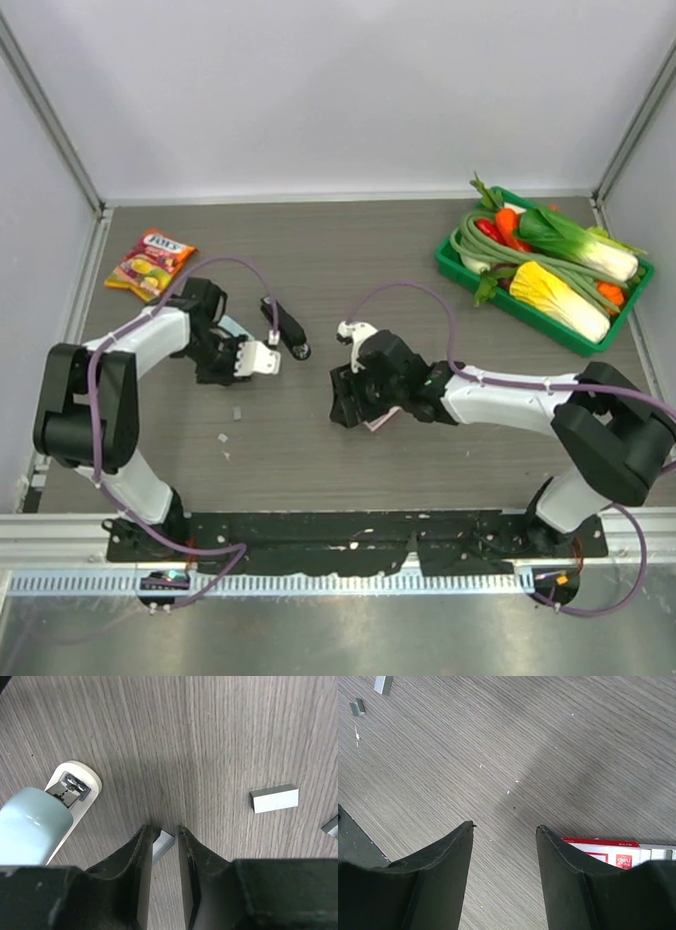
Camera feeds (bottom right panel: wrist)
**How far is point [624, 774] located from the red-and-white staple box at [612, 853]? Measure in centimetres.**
5.6 cm

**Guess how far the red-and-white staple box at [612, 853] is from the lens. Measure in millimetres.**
145 mm

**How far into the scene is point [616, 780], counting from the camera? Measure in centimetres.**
14.6 cm

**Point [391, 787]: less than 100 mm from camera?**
no

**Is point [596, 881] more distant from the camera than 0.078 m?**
no

